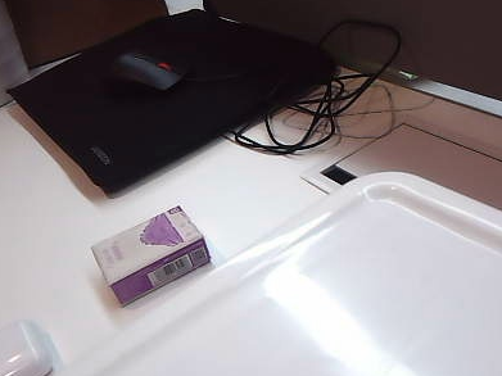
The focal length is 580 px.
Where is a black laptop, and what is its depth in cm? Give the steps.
Position in the image: (168, 103)
Endpoints: (56, 146), (270, 31)
Size in the image = sqrt((270 - 56)^2 + (146 - 31)^2) = 243 px
Actual size ≈ 27.7 cm
Distance from the camera = focal length * actual size / size in the image = 580 * 27.7 / 243 = 66.1 cm
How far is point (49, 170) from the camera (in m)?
0.614
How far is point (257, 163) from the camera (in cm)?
52.3
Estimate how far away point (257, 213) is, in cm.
46.5
